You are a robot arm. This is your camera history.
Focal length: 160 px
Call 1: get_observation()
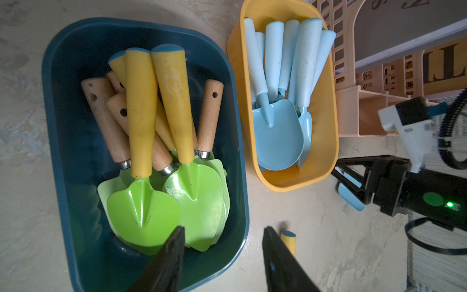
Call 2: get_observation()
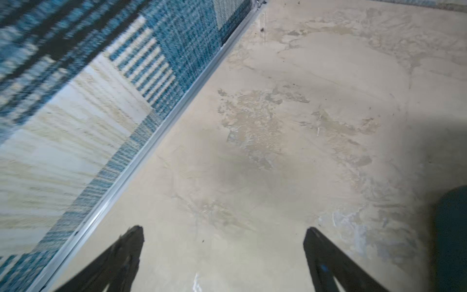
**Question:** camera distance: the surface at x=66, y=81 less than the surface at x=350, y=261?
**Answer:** no

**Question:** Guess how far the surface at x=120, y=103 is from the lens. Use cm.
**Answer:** I'd estimate 24.2 cm.

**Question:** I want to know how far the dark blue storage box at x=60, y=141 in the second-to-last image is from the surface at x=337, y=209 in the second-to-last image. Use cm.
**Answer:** roughly 46.0 cm

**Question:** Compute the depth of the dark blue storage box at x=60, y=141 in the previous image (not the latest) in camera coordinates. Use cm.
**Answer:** The dark blue storage box at x=60, y=141 in the previous image (not the latest) sits about 12.7 cm away.

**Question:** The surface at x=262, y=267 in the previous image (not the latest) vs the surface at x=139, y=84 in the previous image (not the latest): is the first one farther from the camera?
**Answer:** yes

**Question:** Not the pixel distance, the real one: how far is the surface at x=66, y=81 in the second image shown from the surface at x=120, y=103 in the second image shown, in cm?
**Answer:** About 6.4 cm, straight-line.

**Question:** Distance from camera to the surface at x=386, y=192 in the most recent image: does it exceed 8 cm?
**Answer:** yes

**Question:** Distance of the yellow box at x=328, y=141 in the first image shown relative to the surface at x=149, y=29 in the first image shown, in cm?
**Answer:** I get 27.8 cm.

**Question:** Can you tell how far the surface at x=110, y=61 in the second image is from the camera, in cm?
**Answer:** Looks like 20.9 cm.

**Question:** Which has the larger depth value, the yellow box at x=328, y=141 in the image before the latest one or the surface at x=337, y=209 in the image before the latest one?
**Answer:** The more distant is the surface at x=337, y=209 in the image before the latest one.

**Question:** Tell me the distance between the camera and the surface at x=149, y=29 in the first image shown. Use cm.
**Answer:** I'd estimate 15.0 cm.

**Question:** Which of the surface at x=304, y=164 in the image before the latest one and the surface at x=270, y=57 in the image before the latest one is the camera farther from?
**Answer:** The surface at x=304, y=164 in the image before the latest one is more distant.

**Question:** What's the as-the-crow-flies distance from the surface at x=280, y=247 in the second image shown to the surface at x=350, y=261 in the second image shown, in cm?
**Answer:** My estimate is 11.8 cm.

